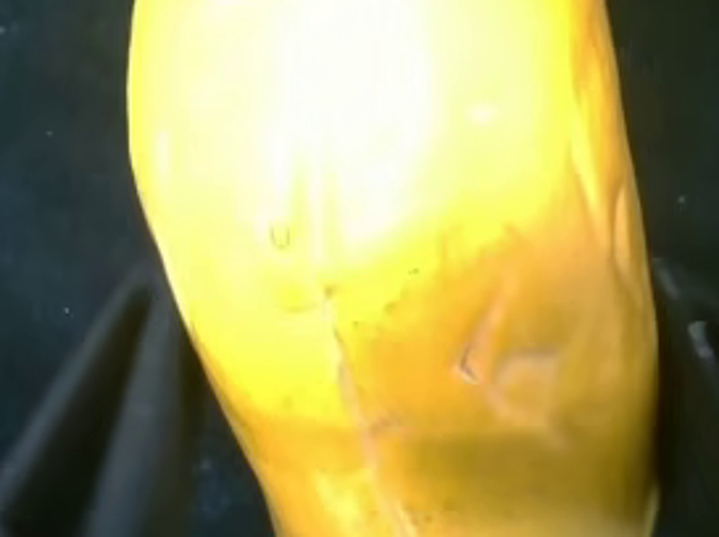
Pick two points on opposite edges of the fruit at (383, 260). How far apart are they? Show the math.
True span: about 5.6 cm
Edge pixels: (175, 295), (640, 217)
Span in pixels = sqrt((640 - 175)^2 + (295 - 217)^2) = 471 px
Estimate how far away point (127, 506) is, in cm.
9.3
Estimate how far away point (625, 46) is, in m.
0.122
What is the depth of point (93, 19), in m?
0.121
